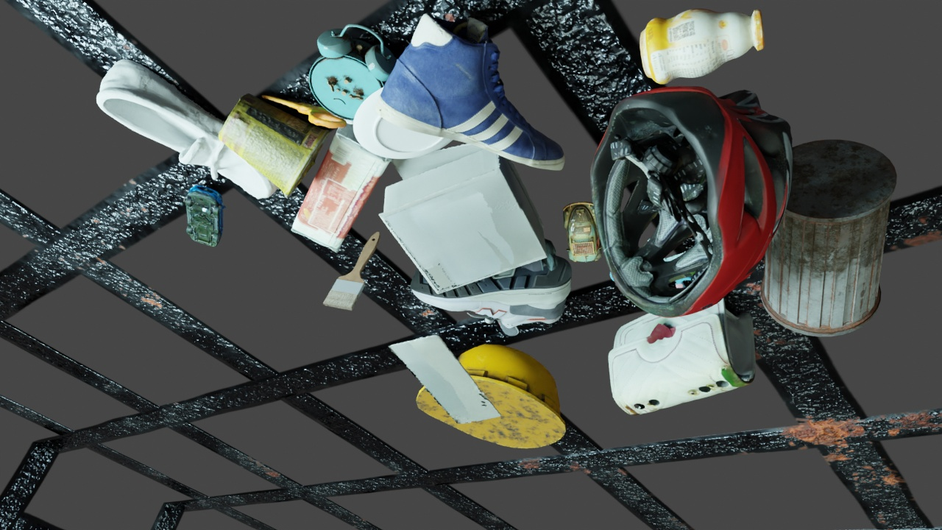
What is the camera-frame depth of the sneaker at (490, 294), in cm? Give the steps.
Edge pixels: (411, 292), (571, 273)
True span parallel to the image plane ≈ 24.1 cm
Span in the image = √((571 − 411)² + (292 − 273)²) = 161 px
Focal length ≈ 680 px
Distance from the camera = focal length × true span / span in the image = 680 × 24.1 / 161 = 101.8 cm
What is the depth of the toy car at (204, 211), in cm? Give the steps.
Edge pixels: (204, 185), (204, 244)
True span parallel to the image plane ≈ 8.9 cm
Span in the image = 244 − 185 = 59 px
Distance from the camera = focal length × true span / span in the image = 680 × 8.9 / 59 = 102.6 cm
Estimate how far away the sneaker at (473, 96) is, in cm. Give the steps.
Edge pixels: (380, 95), (562, 151)
True span parallel to the image plane ≈ 20.5 cm
Span in the image = √((562 − 380)² + (151 − 95)²) = 190 px
Distance from the camera = focal length × true span / span in the image = 680 × 20.5 / 190 = 73.4 cm
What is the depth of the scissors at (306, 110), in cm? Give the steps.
Edge pixels: (262, 96), (346, 125)
True span parallel to the image plane ≈ 10.8 cm
Span in the image = √((346 − 262)² + (125 − 96)²) = 89 px
Distance from the camera = focal length × true span / span in the image = 680 × 10.8 / 89 = 82.5 cm
